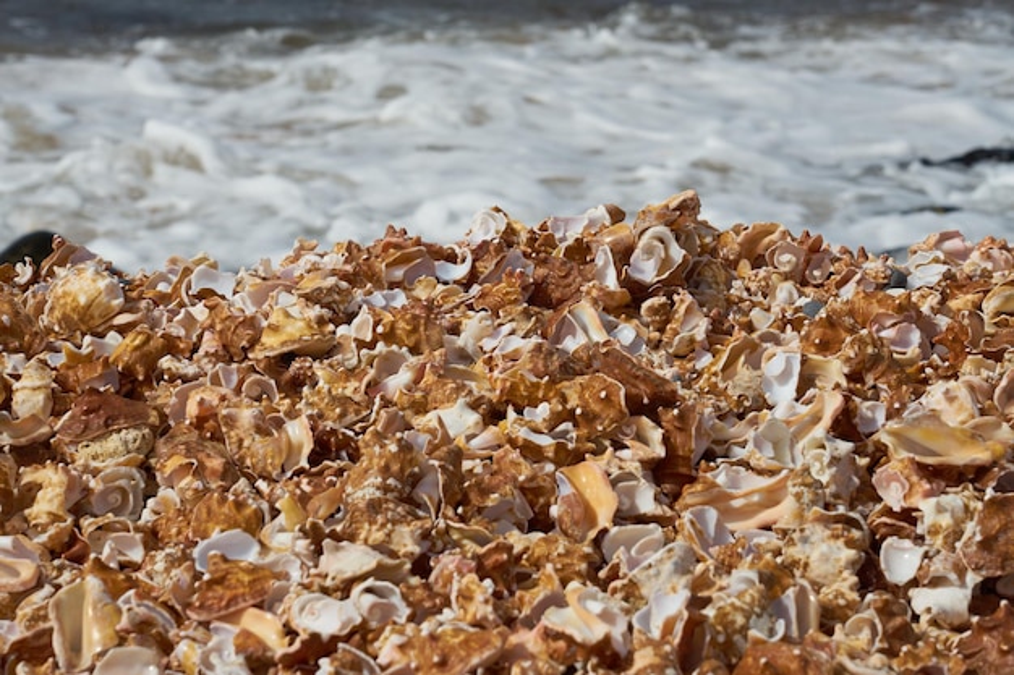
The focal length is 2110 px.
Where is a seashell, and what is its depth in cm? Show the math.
Position in the image: (937, 442)
Endpoints: (877, 433), (1003, 455)
Apparent size = sqrt((1003 - 877)**2 + (455 - 433)**2) = 128 px
True size ~ 8.1 cm
Depth = focal length * true size / apparent size = 2110 * 8.1 / 128 = 133.5 cm
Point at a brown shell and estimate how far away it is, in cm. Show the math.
Position in the image: (102, 416)
Endpoints: (57, 424), (156, 410)
Apparent size = sqrt((156 - 57)**2 + (424 - 410)**2) = 100 px
True size ~ 6.7 cm
Depth = focal length * true size / apparent size = 2110 * 6.7 / 100 = 141.4 cm
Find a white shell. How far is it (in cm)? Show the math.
Position in the image: (590, 619)
Endpoints: (549, 607), (629, 635)
Apparent size = sqrt((629 - 549)**2 + (635 - 607)**2) = 85 px
True size ~ 4.7 cm
Depth = focal length * true size / apparent size = 2110 * 4.7 / 85 = 116.7 cm
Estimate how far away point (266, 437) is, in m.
1.369
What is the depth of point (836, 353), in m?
1.468
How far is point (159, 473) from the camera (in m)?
1.360
